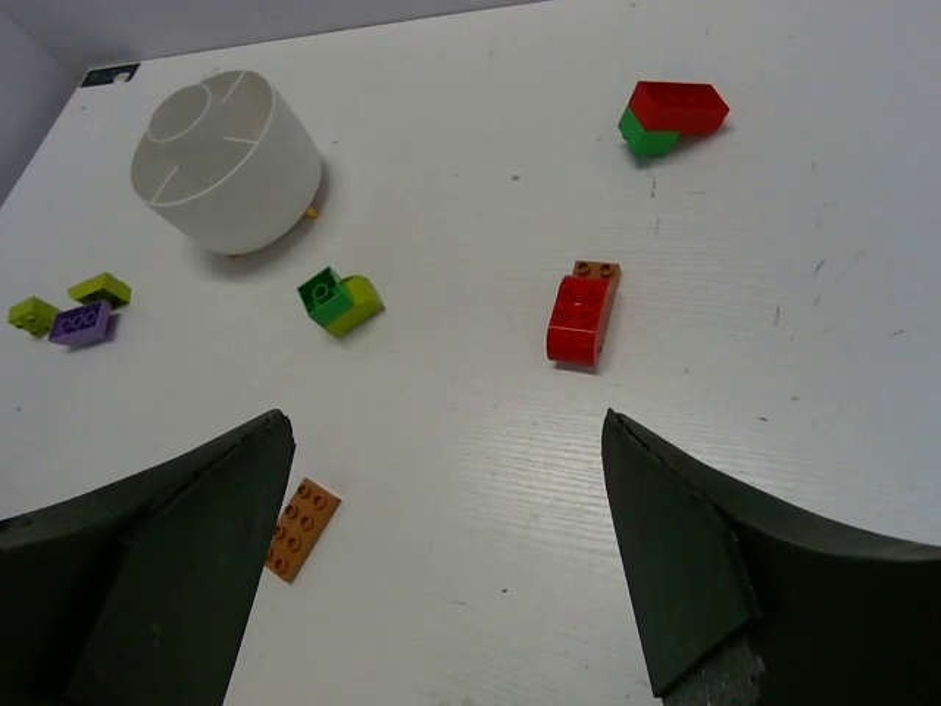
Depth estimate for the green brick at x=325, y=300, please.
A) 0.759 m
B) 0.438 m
B

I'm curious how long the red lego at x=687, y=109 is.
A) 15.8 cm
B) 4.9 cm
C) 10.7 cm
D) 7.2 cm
D

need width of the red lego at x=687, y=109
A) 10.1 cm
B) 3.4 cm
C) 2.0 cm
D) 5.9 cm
B

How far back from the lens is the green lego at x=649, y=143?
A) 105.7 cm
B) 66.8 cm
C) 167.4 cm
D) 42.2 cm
D

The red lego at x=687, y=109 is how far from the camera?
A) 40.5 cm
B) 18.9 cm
A

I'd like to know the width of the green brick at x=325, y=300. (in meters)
0.032 m.

